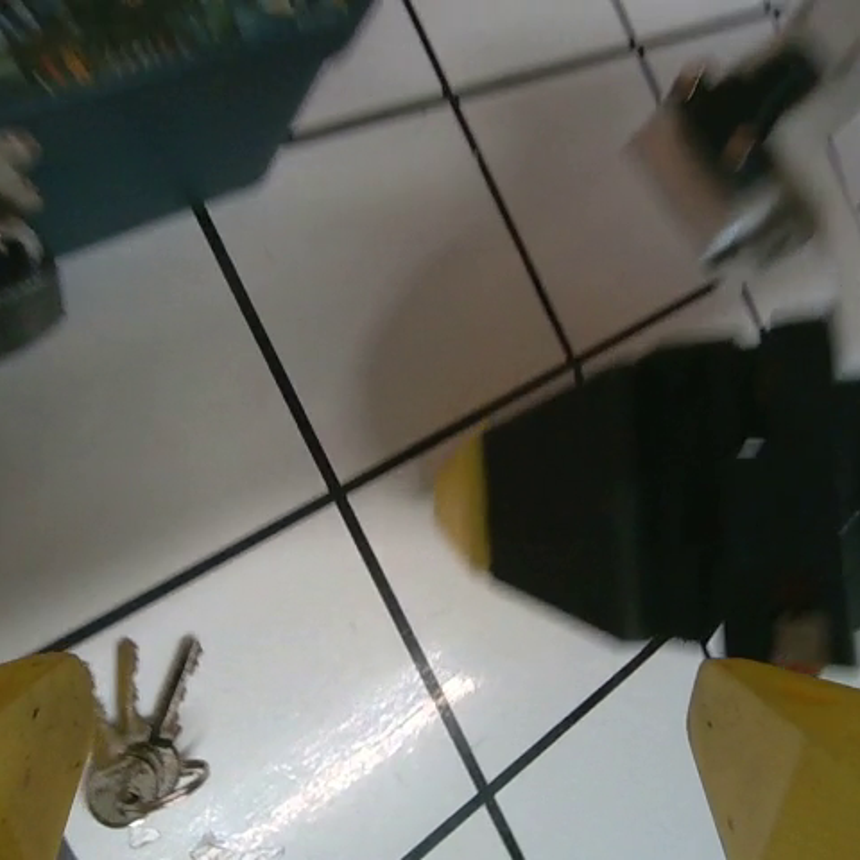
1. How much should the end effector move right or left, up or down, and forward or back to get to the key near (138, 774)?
Go 2.3 inches left, 3.0 inches down and 1.8 inches forward.
